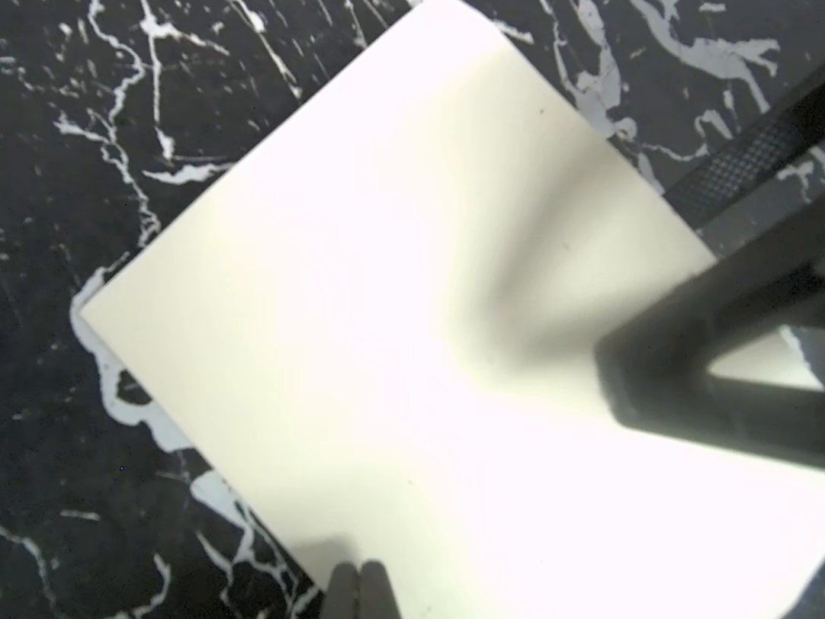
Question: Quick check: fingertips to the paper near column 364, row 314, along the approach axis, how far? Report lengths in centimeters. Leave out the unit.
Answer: 3.4

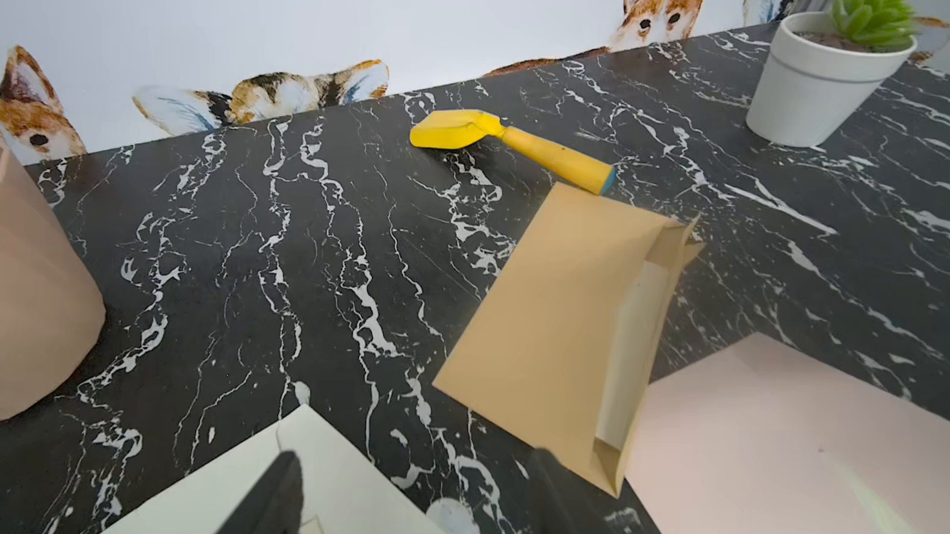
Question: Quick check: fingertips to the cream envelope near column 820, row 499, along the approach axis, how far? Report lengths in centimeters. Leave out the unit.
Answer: 6.1

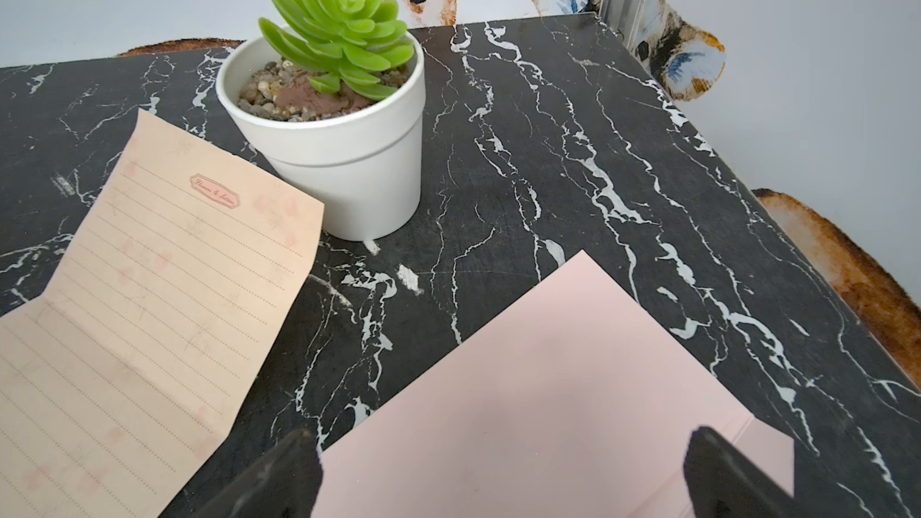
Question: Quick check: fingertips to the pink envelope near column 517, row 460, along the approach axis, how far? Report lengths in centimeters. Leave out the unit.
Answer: 4.1

